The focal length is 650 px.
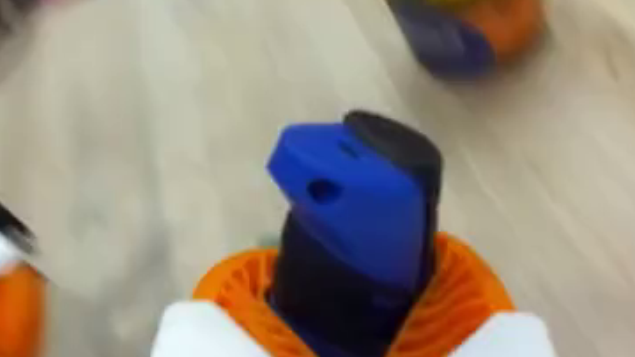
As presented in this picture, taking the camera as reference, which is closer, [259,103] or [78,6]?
[259,103]

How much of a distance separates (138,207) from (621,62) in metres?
0.426

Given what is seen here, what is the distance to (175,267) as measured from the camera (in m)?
0.526

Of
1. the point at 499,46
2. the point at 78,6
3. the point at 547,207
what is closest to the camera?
the point at 547,207

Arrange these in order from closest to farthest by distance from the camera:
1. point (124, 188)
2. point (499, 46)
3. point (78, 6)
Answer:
1. point (499, 46)
2. point (124, 188)
3. point (78, 6)

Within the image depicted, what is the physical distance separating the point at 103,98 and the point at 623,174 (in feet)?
1.760

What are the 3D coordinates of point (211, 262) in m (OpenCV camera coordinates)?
(-0.084, 0.067, 0.516)

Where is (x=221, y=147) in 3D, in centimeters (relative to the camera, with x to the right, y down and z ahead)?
(-8.8, -2.8, 60.3)

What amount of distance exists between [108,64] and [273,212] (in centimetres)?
35.2

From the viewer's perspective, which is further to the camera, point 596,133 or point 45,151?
point 45,151

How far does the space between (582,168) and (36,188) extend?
0.514m

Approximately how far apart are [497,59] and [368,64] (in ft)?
0.413

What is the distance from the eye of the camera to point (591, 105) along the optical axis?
48.8cm

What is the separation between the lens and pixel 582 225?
0.427 m

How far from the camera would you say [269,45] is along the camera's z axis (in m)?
0.683

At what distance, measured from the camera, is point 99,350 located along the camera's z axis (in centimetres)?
49.8

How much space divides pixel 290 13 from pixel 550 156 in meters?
0.348

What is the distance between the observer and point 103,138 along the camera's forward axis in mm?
676

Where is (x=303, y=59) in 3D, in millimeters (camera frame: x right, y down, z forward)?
(-14, -118, 647)

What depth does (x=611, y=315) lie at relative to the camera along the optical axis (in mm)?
381

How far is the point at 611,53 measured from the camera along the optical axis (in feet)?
1.692

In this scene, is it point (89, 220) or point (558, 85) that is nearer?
point (558, 85)

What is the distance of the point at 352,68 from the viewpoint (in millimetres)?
613
